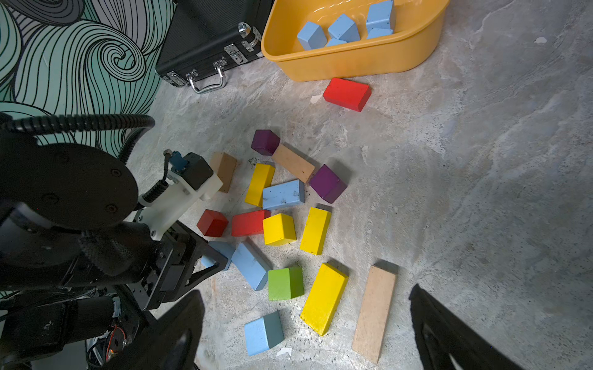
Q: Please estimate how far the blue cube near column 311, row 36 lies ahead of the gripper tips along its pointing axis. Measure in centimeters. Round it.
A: The blue cube near column 311, row 36: 32 centimeters.
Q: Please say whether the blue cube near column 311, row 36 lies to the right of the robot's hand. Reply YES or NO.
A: YES.
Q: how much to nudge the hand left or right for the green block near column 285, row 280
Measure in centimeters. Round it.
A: It comes to 2 centimeters to the left.
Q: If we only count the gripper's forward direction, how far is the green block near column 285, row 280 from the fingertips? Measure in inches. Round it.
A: About 4 inches.
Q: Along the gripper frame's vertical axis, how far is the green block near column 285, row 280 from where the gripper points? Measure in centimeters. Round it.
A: Go 11 centimeters down.
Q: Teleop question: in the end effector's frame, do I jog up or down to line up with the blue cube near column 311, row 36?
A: Move up.
